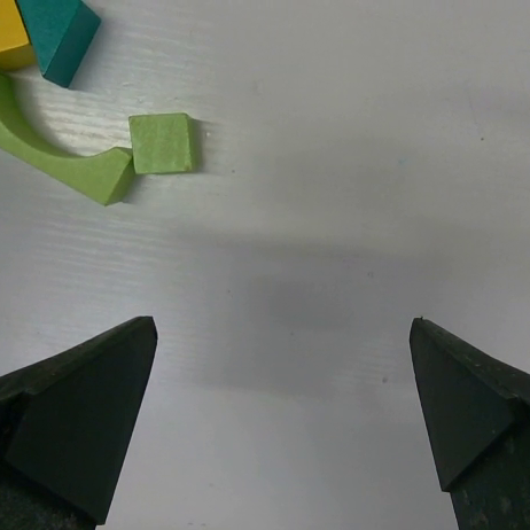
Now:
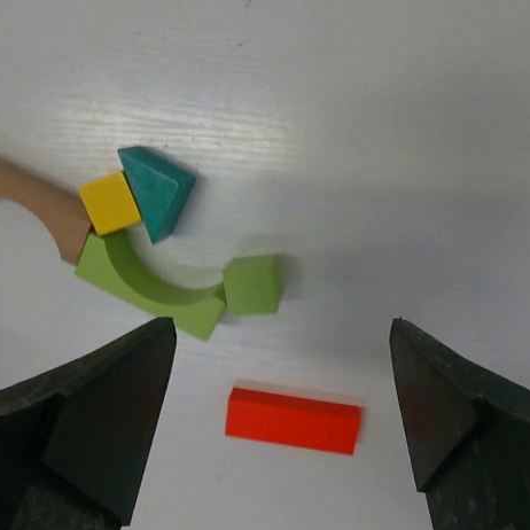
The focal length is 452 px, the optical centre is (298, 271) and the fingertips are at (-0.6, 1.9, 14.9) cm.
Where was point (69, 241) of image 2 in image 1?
out of view
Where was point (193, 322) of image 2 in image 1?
[91, 182]
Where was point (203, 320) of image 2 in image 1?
[104, 181]
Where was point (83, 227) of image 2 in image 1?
out of view
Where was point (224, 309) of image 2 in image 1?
[129, 167]
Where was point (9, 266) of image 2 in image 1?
out of view
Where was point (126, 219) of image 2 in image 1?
[10, 42]
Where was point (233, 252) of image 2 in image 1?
[142, 113]
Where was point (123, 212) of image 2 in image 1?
[6, 33]
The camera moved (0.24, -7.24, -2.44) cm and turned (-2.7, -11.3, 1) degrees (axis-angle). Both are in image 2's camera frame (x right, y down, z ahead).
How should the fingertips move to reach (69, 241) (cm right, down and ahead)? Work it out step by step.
Match in image 1: out of view, so can't triangulate
Depth by eye ≈ 21.9 cm
Right of the camera = (x - centre x) · depth / focal length = (69 - 298) · 21.9 / 452 = -11.1 cm
Down from the camera = (y - centre y) · depth / focal length = (241 - 271) · 21.9 / 452 = -1.5 cm
From the fingertips = (right, down, depth) - fingertips = (-11.1, -1.5, 21.9) - (-0.6, 1.9, 14.9) = (-10.5, -3.4, 7.0) cm
If I closed now, would that point be between the fingertips? no
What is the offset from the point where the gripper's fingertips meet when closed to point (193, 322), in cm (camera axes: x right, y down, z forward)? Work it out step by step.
Match in image 1: (91, 182)
Lens distortion: small
Without the rotation = (91, 182) rotated by (2.7, 11.3, -1) degrees = (188, 169)
Parallax in y = 169 - 322 = -153 px
Pixels from centre = 169 - 271 = -102 px
Depth = (focal length · move down - pixels from centre · move ahead) / parallax = (452 · (-7.24) - (-102) · (-2.44)) / (-153) = (-3272.48 - 248.88) / (-153) = -3521.36 / (-153) = 23.0 cm
Right of the camera = (x - centre x) · depth / focal length = (193 - 298) · 23.0 / 452 = -5.3 cm
Down from the camera = (y - centre y) · depth / focal length = (322 - 271) · 23.0 / 452 = 2.6 cm
From the fingertips = (right, down, depth) - fingertips = (-5.3, 2.6, 23.0) - (-0.6, 1.9, 14.9) = (-4.7, 0.7, 8.1) cm
If I closed now, would that point be between the fingertips? no
